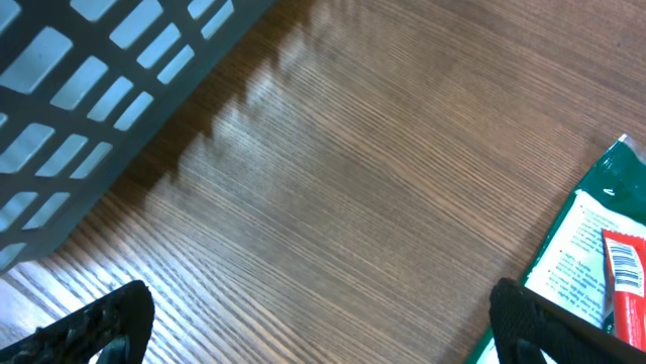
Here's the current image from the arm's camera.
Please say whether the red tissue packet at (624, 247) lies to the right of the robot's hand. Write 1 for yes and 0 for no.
1

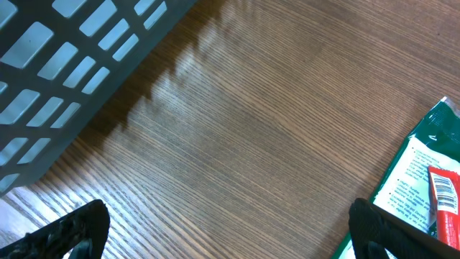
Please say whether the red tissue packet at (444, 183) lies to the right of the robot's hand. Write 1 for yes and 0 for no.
1

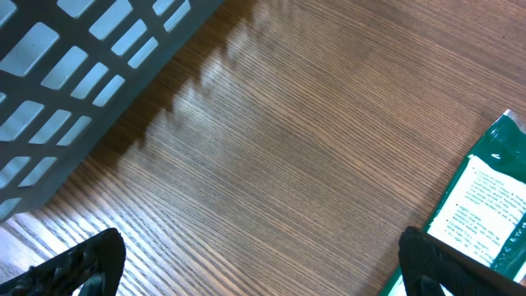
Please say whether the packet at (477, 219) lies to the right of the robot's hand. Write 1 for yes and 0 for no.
1

